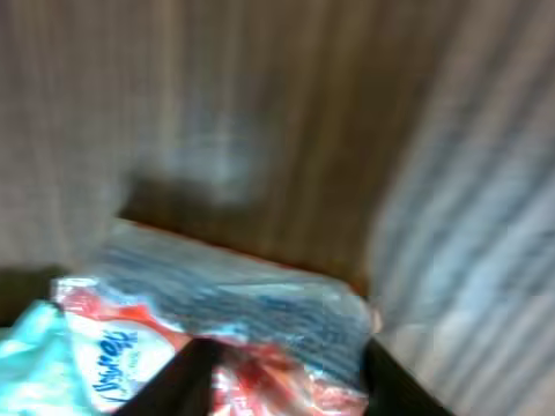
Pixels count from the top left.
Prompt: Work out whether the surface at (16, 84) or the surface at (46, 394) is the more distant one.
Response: the surface at (46, 394)

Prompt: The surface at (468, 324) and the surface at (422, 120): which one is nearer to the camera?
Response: the surface at (422, 120)

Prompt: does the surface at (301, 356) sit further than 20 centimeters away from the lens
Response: no

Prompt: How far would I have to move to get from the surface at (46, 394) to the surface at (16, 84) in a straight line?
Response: 8.4 centimeters

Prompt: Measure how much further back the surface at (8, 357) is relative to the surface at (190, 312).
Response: 2.3 centimeters

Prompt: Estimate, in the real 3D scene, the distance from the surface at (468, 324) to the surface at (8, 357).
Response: 12.6 centimeters

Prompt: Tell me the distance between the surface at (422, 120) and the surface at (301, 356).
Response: 5.2 centimeters

